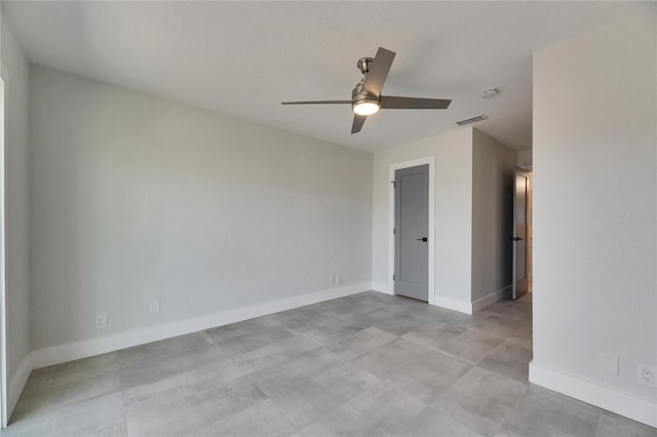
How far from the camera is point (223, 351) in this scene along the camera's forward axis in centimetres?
272

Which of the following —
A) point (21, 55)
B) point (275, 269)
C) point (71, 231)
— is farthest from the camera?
point (275, 269)

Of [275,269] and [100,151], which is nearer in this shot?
[100,151]

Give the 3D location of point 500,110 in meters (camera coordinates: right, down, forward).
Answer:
(1.93, -1.21, 3.19)

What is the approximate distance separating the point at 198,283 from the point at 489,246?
157 inches

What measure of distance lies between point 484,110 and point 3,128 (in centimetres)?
407

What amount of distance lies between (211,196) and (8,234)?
5.44ft

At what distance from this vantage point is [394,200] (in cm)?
483

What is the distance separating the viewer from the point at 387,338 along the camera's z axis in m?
3.04

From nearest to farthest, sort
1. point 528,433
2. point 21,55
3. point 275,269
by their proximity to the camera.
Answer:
point 528,433 → point 21,55 → point 275,269

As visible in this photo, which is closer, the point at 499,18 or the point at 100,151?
the point at 499,18

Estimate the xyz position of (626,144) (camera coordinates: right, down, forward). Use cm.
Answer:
(189, -47, 180)

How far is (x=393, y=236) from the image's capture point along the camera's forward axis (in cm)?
484

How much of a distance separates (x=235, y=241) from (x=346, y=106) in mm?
2057

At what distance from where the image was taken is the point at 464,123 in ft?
12.0

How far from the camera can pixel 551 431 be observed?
1687 mm

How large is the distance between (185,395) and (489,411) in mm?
2079

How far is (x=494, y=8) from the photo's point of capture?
1.71m

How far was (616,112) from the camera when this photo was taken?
184 centimetres

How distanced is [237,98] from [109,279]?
2.17 m

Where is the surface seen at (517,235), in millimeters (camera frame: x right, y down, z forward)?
(3035, 271, 4559)

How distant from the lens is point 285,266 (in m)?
3.97

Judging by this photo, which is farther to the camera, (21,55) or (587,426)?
(21,55)
